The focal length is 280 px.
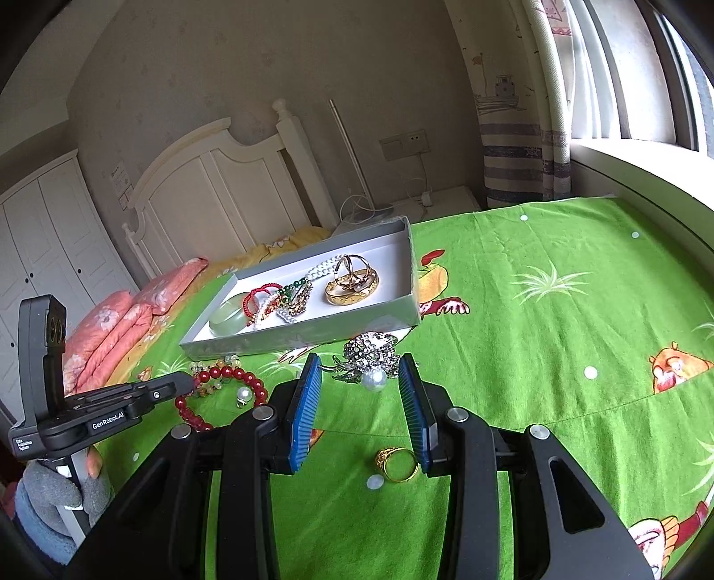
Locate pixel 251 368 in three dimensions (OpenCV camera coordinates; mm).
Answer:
(-108, 73, 255)

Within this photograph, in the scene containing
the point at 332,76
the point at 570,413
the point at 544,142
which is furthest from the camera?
the point at 332,76

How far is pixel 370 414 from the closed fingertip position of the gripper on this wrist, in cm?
5.9

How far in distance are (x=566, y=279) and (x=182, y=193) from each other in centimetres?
154.7

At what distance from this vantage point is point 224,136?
944 millimetres

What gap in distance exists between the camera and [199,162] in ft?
3.374

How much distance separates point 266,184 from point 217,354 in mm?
972

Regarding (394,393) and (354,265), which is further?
(354,265)

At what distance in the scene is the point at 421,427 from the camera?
73 millimetres

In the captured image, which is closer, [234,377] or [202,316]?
[234,377]

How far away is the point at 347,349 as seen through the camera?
0.127 metres

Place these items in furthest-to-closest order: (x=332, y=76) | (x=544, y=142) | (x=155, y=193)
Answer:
(x=155, y=193) → (x=332, y=76) → (x=544, y=142)

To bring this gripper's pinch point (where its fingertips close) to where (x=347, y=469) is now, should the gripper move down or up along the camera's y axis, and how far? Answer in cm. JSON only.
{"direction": "down", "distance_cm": 6.8}

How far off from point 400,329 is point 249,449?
178mm

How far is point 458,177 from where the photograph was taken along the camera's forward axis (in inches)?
36.08

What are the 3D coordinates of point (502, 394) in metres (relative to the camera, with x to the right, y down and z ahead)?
(0.086, 0.060, 0.142)

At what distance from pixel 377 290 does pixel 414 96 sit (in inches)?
34.07

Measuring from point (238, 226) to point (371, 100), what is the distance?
0.830 meters

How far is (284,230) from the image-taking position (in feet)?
3.857

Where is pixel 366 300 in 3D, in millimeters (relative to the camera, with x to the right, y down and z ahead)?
(7, 5, 276)

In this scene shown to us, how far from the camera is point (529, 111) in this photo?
0.459m

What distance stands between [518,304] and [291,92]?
3.525ft

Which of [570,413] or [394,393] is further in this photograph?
[394,393]

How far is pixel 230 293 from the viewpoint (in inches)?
15.81

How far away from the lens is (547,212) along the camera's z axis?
0.282 m

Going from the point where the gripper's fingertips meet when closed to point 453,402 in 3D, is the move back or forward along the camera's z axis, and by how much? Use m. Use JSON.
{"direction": "forward", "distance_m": 0.026}

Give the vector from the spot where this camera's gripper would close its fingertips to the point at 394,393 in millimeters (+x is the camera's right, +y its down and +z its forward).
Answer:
(23, 30, 48)
